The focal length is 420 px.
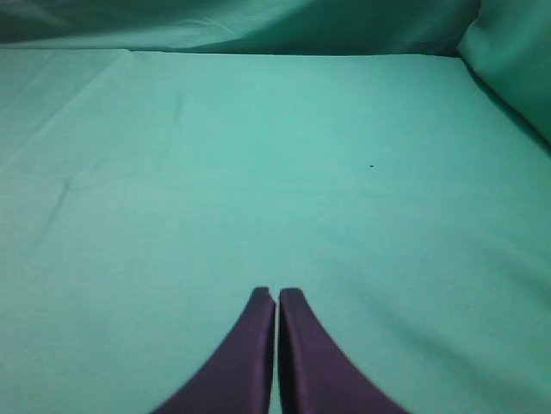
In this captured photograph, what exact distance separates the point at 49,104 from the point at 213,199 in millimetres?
298

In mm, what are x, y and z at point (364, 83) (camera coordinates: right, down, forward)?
(118, -146, 573)

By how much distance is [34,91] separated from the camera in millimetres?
562

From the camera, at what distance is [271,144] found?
45.3cm

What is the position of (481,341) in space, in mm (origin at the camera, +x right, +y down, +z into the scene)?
(126, 92, 263)

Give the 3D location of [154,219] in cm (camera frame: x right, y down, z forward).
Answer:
(-10.3, 2.4, 35.5)

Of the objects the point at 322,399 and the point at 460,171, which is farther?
the point at 460,171

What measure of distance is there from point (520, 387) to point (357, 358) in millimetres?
91

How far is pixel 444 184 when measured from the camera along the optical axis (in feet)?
1.29

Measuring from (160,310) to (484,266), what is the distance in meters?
0.23

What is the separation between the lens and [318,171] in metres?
0.41

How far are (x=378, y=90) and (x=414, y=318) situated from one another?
35.2cm

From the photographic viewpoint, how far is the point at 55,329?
27.2cm

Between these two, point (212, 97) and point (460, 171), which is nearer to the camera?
point (460, 171)

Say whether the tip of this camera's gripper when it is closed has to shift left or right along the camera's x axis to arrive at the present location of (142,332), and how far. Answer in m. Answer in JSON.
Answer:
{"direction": "left", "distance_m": 0.084}

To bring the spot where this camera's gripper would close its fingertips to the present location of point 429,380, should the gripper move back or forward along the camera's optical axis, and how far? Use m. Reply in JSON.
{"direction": "forward", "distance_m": 0.123}

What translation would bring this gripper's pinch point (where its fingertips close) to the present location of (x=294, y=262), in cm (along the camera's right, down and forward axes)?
(1.4, 2.8, 19.5)

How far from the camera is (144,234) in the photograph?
13.42 inches

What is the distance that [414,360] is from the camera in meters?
0.25

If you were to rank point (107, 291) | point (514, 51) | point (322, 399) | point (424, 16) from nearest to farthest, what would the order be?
point (322, 399) < point (107, 291) < point (514, 51) < point (424, 16)

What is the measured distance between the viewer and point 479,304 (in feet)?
0.93

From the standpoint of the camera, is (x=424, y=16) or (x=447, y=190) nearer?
(x=447, y=190)

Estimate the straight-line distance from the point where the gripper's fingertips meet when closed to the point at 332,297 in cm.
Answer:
18.0

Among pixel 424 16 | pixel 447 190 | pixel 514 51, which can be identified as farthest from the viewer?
pixel 424 16

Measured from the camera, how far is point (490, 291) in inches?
11.53

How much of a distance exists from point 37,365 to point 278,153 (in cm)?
27.5

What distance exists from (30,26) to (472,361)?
0.79m
